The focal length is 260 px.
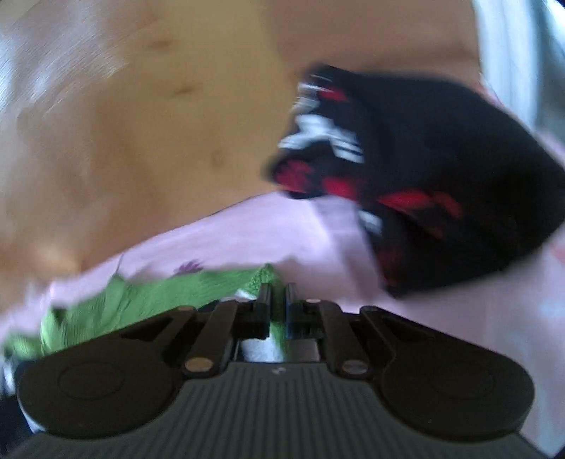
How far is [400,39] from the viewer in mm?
225

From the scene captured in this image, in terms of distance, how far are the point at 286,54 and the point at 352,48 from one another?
7.2cm

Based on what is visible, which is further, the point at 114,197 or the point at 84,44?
the point at 114,197

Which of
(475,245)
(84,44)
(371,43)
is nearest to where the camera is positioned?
(475,245)

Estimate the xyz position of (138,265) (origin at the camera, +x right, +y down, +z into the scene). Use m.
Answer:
(-0.145, 0.041, 0.251)

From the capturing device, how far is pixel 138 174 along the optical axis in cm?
26.6

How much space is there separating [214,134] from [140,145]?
83 millimetres

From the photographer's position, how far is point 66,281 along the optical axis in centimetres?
27.6

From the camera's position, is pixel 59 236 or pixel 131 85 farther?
pixel 59 236

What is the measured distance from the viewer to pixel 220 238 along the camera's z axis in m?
0.247

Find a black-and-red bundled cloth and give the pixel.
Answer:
[441,177]

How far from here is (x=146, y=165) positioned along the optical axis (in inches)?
10.32

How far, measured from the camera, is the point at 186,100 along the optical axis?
23.5 centimetres

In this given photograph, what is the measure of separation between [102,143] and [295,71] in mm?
219

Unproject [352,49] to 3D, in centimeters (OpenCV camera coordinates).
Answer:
(8.0, -18.7, 22.8)

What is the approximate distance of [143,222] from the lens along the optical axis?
29.7cm

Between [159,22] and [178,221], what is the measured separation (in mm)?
228

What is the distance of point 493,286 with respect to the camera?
117 millimetres
